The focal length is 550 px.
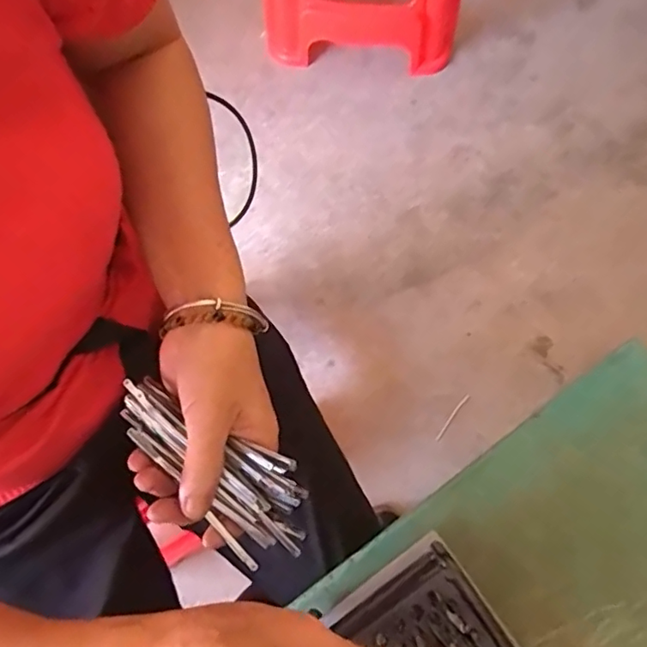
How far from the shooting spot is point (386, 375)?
3.378ft

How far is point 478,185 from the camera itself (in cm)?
112.0

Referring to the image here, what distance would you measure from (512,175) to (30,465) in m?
1.050

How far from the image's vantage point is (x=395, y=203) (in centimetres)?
114.6

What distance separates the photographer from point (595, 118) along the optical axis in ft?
3.995

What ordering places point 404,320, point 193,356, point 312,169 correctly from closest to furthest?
1. point 193,356
2. point 404,320
3. point 312,169

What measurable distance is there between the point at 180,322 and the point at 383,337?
0.772m

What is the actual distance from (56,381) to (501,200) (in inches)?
39.30

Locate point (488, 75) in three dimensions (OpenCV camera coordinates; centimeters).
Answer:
(35.6, -53.6, 119.2)

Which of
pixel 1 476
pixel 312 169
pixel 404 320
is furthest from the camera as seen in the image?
pixel 312 169

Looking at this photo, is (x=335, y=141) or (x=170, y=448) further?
(x=335, y=141)

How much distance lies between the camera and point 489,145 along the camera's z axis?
3.845ft

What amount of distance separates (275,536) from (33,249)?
0.205m

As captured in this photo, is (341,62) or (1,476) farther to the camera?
(341,62)

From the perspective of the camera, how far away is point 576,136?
48.51 inches

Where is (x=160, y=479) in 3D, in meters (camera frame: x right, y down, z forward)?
(-0.093, 0.089, 0.315)

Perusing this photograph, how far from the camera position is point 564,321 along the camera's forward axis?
1.117 metres

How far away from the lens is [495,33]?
1.294 m

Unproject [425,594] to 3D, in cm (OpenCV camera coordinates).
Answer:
(5.6, 15.0, 30.7)

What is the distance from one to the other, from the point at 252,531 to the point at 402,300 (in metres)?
0.813

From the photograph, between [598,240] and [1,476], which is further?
[598,240]

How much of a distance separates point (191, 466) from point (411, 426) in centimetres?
72.0

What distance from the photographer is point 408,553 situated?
375mm
